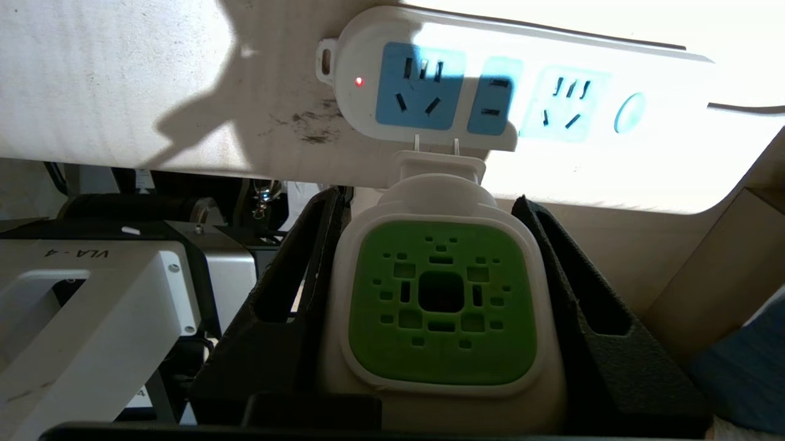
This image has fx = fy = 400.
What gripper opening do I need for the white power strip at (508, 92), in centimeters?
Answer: 5.3 cm or so.
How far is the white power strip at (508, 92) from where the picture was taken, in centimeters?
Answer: The camera is 17.0 cm from the white power strip at (508, 92).
